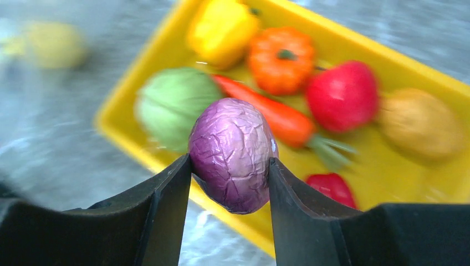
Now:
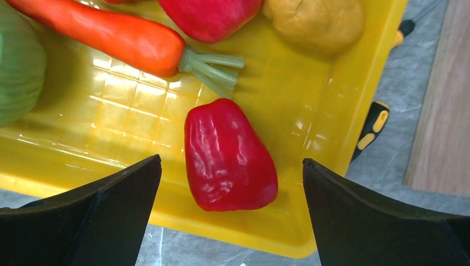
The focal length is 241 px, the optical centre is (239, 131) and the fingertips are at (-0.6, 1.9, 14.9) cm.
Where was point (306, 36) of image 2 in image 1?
[409, 143]
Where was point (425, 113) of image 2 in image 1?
out of view
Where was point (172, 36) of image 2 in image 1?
[308, 123]
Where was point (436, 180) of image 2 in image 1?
out of view
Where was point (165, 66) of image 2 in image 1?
[297, 140]
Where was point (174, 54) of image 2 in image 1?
[306, 134]
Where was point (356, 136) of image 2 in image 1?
out of view
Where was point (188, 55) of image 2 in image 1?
[315, 137]
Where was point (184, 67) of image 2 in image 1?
[309, 144]
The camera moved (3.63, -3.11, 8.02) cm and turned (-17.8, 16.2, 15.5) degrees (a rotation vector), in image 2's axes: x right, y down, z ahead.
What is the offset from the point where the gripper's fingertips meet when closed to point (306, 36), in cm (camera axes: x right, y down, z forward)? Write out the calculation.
Same point in image 1: (409, 143)
Lens distortion: small, but the shift is too small to rely on once the turn is undone
Depth by eye ≈ 19.3 cm
Right of the camera = (x - centre x) * depth / focal length = (306 - 239) * 19.3 / 241 = 5.4 cm
Down from the camera = (y - centre y) * depth / focal length = (36 - 131) * 19.3 / 241 = -7.6 cm
Offset = (right, down, depth) - fingertips = (5.4, -7.6, 19.3) - (-0.6, 1.9, 14.9) = (6.0, -9.5, 4.4) cm
Between the fingers? no
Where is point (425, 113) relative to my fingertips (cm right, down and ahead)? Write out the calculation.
Same point in image 1: out of view, so can't triangulate
Depth by eye ≈ 25.5 cm
Right of the camera ≈ 19.9 cm
Down from the camera ≈ -2.0 cm
Offset = (right, down, depth) - fingertips = (19.9, -2.0, 25.5) - (-0.6, 1.9, 14.9) = (20.5, -3.9, 10.6) cm
Between the fingers? no
